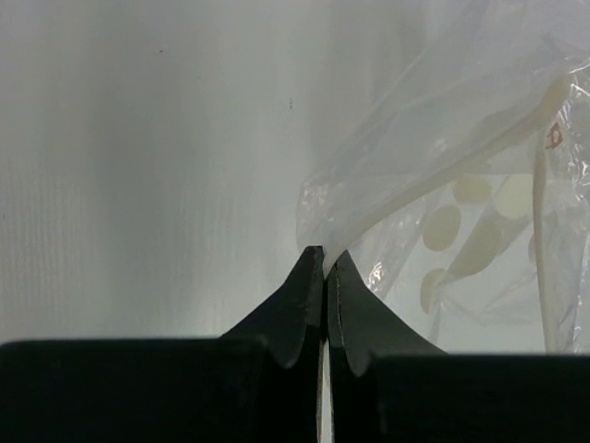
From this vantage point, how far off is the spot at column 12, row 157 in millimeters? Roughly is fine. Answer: 271 millimeters
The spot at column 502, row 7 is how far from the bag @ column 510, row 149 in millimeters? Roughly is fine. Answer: 109 millimeters
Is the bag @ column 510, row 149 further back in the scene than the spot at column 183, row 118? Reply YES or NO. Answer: YES
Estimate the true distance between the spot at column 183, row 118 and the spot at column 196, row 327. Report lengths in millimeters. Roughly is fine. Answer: 130 millimeters
